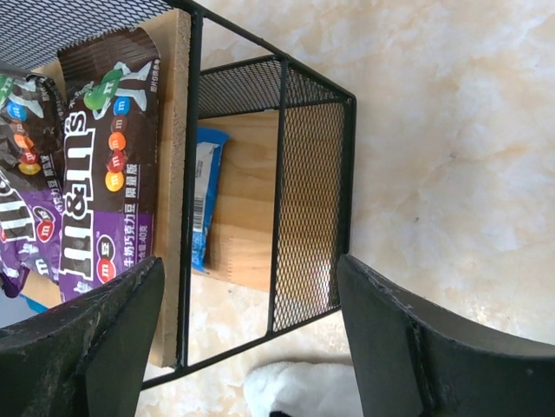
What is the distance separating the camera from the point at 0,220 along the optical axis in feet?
0.608

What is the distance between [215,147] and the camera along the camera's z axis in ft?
1.086

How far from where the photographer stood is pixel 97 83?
0.505 feet

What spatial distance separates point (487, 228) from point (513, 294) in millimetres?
41

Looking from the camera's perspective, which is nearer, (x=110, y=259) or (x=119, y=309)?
(x=119, y=309)

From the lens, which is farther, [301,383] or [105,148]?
[301,383]

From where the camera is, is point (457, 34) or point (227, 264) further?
point (227, 264)

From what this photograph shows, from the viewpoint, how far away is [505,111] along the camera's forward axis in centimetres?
22.8

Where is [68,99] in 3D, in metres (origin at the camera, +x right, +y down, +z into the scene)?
(-0.095, -0.049, 0.165)

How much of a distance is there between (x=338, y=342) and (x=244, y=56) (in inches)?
10.40

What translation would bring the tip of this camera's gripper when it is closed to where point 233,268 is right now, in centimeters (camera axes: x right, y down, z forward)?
(-2.9, 3.3, 18.9)

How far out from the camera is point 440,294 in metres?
0.249

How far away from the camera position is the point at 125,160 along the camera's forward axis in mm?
145

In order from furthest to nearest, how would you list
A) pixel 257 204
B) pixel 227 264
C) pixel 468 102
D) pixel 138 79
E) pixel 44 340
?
pixel 227 264 → pixel 257 204 → pixel 468 102 → pixel 138 79 → pixel 44 340

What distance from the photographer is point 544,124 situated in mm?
217

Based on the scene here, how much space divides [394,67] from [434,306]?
0.707 feet

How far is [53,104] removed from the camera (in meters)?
0.158

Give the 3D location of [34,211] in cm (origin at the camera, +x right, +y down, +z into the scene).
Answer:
(-11.9, 0.1, 17.7)

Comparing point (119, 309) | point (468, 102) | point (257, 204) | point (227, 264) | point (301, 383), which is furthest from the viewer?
point (227, 264)

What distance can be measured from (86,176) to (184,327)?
0.076 metres

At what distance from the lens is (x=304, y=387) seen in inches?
10.77

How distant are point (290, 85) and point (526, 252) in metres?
0.172

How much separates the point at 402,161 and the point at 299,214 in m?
0.085

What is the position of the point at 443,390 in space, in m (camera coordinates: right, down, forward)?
(0.030, 0.033, 0.068)

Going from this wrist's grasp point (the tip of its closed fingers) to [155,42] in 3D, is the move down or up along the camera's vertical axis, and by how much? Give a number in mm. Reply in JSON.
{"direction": "up", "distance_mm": 93}

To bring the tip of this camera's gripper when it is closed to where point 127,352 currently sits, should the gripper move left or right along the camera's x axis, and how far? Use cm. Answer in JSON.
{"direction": "left", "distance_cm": 3.1}

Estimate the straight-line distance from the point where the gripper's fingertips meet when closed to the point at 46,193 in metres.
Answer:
0.106
